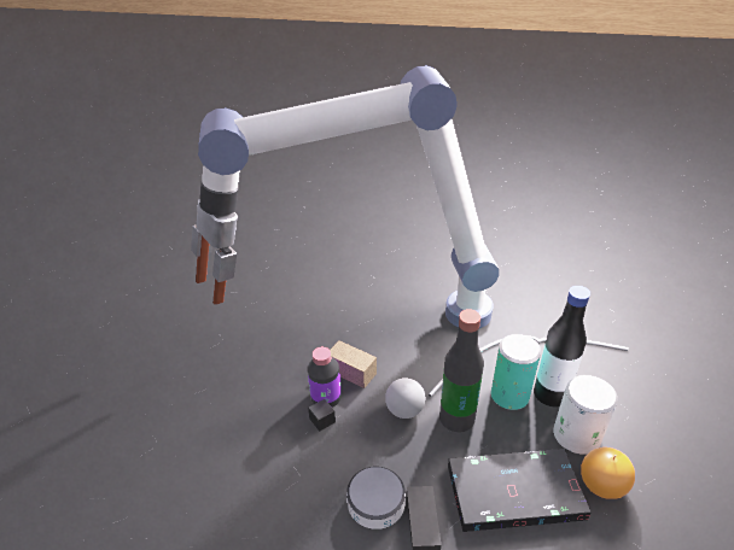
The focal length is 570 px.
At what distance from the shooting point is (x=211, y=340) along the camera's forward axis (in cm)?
111.5

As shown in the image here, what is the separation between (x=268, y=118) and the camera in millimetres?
819

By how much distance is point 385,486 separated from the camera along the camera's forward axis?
0.820 meters

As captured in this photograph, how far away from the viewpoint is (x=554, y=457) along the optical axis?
0.867 metres

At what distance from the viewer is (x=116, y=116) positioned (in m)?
2.014

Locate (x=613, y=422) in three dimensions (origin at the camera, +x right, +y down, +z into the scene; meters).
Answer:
(0.409, 0.246, 0.944)

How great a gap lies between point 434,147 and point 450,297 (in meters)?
0.363

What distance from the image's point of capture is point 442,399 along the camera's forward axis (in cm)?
91.8

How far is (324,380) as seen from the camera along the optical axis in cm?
93.2

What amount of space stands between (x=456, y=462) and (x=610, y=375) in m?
0.357

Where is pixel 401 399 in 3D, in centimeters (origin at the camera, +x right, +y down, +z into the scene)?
(5.5, 20.3, 91.8)

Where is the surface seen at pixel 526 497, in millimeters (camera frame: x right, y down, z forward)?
(230, 321, 816)

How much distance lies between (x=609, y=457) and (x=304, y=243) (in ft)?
2.694

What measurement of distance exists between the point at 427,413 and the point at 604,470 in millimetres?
286

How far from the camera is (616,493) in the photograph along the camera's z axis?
2.634 feet

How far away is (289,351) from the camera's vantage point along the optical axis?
1088 mm

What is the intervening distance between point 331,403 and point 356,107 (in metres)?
0.486

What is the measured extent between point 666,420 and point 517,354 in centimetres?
28.7
